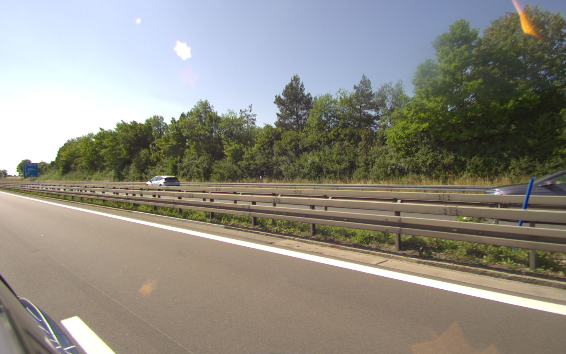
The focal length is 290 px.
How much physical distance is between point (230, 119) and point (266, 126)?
6.54 m

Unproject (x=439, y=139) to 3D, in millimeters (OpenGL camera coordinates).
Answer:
(12787, 2794, -23303)

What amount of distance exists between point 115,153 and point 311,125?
5519 centimetres

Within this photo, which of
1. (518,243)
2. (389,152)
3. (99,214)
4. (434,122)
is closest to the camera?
(518,243)

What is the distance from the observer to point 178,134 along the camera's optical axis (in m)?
49.6

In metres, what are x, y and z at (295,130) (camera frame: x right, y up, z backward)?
(2.04, 5.37, -35.97)

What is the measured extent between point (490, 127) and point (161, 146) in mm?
45676

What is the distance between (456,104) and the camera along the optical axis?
937 inches

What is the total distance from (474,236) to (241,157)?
115ft

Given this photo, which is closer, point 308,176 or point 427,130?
point 427,130

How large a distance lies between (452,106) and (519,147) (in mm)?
6558

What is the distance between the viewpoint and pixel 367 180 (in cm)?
2427

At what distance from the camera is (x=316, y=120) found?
33.4m

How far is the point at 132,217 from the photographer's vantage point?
1157 centimetres

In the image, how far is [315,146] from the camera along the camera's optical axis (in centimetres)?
3109

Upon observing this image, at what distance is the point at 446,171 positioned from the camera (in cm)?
2133

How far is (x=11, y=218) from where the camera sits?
11.7 meters

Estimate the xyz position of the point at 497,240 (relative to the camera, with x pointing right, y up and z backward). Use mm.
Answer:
(3261, -938, -4387)

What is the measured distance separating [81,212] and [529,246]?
15773mm

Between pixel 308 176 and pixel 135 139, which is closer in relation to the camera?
pixel 308 176

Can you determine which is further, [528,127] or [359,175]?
[359,175]

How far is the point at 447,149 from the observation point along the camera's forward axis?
72.3 feet

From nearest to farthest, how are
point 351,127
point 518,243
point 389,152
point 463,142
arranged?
point 518,243
point 463,142
point 389,152
point 351,127
